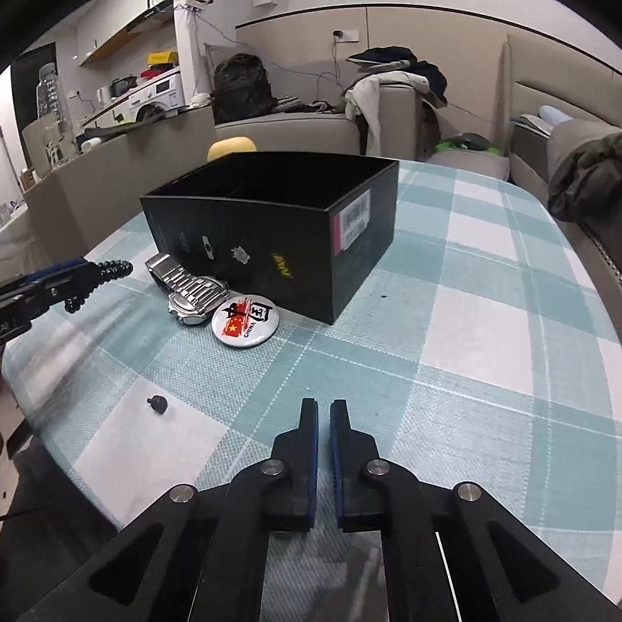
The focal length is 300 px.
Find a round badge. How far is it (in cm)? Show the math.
Position in the image: (246, 320)
Endpoints: (211, 321), (279, 321)
Span in pixels = 279 - 211 = 68 px
Real span ~ 4.2 cm
Distance = focal length * real span / span in pixels = 300 * 4.2 / 68 = 18.5 cm
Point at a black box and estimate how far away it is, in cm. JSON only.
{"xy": [294, 227], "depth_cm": 14.1}
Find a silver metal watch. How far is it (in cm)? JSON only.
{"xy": [195, 296], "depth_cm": 18.0}
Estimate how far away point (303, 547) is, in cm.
9.4
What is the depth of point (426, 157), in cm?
130.5
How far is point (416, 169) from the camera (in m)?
0.405
